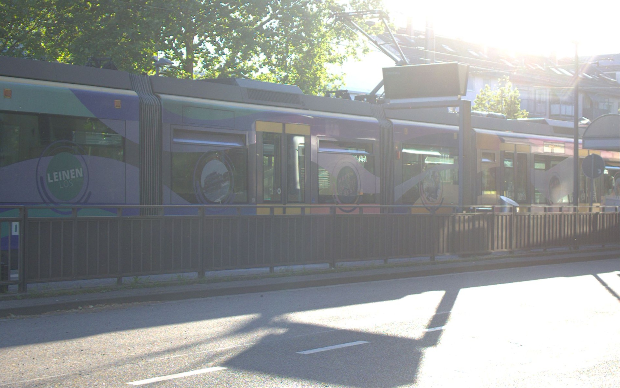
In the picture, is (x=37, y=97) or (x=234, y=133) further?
(x=234, y=133)

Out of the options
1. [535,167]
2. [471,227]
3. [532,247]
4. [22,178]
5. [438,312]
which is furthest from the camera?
[535,167]

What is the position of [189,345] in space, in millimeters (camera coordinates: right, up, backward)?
(-1106, -1431, -10299)

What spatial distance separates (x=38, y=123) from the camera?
728 inches

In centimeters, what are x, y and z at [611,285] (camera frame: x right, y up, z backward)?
(475, -148, -1733)

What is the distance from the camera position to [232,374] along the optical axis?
8685 mm

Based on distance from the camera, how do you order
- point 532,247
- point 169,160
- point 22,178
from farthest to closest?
point 532,247 > point 169,160 > point 22,178

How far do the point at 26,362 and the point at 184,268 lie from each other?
5.23 metres

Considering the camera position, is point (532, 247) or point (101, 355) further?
point (532, 247)

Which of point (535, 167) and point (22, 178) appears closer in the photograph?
point (22, 178)

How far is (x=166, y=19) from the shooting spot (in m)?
36.1

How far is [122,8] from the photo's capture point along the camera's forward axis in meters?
38.5

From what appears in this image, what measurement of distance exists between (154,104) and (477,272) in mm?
6055

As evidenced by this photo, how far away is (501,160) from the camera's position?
25.9 metres

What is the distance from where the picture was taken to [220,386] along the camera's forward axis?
27.2ft

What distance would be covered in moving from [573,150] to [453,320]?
57.2ft

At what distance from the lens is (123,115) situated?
1679 cm

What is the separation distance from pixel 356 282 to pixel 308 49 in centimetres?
2433

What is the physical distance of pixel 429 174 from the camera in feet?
77.0

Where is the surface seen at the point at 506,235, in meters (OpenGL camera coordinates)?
(3.71, -0.84, -20.68)

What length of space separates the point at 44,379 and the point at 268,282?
22.7 feet

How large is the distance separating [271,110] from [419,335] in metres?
9.07

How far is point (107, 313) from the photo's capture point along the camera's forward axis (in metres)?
12.2
